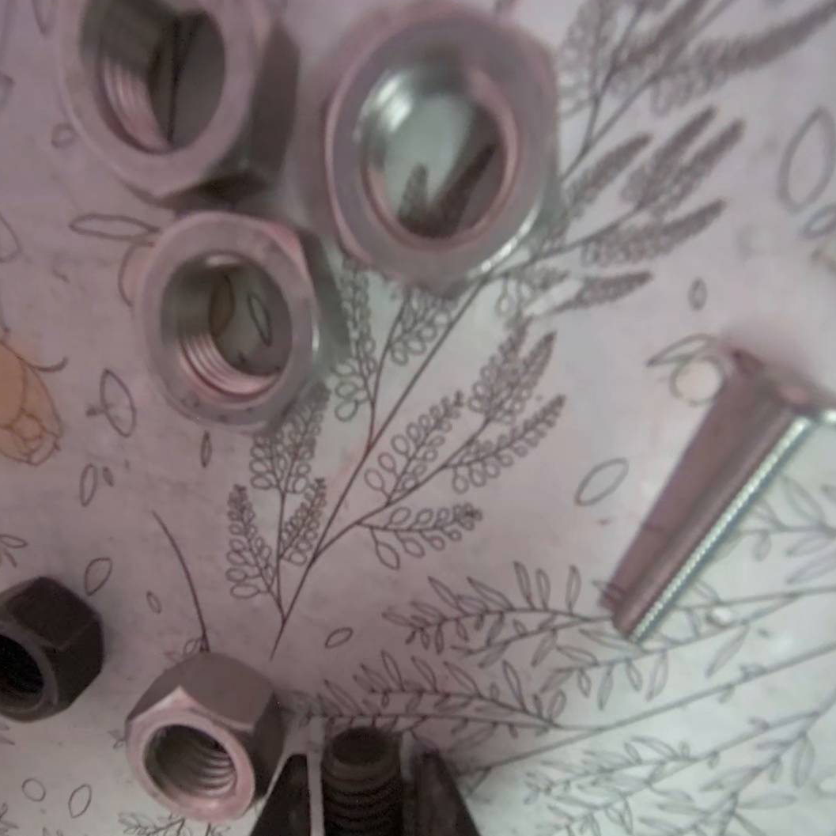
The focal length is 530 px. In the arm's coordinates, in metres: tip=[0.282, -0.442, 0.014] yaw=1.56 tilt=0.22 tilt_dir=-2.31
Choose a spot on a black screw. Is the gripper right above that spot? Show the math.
Black screw: at (360, 802)
Where the gripper would land: (372, 772)
Error right in the picture ~ 0.001 m
Error up in the picture ~ 0.010 m (as if seen from straight overhead; perspective puts the point's pixel below the landing spot)
Picture right, in the arm's axes = (cos(yaw), sin(yaw)) = (cos(1.56), sin(1.56)) = (0.011, 1.000)
Picture up, in the arm's axes = (-sin(yaw), cos(yaw)) = (-1.000, 0.011)
Move = error right * picture right + error up * picture up = 0.001 * (0.011, 1.000) + 0.010 * (-1.000, 0.011) = (-0.010, 0.001) m
Target = tip + move = (0.282, -0.442) + (-0.010, 0.001) = (0.272, -0.441) m
Length of the move = sqrt((-0.010)**2 + 0.001**2) = 0.010 m
Lined up (within 0.02 m)? 0.010 < 0.02, so yes
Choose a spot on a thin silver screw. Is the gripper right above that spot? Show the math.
Thin silver screw: at (722, 507)
Where the gripper would land: (372, 772)
Error right in the picture ~ 0.046 m
Error up in the picture ~ 0.052 m
Picture right, in the arm's axes = (cos(yaw), sin(yaw)) = (cos(1.56), sin(1.56)) = (0.011, 1.000)
Picture up, in the arm's axes = (-sin(yaw), cos(yaw)) = (-1.000, 0.011)
Move = error right * picture right + error up * picture up = 0.046 * (0.011, 1.000) + 0.052 * (-1.000, 0.011) = (-0.051, 0.047) m
Target = tip + move = (0.282, -0.442) + (-0.051, 0.047) = (0.231, -0.395) m
Length of the move = sqrt((-0.051)**2 + 0.047**2) = 0.069 m
Lined up (within 0.02 m)? 0.069 >= 0.02, so no
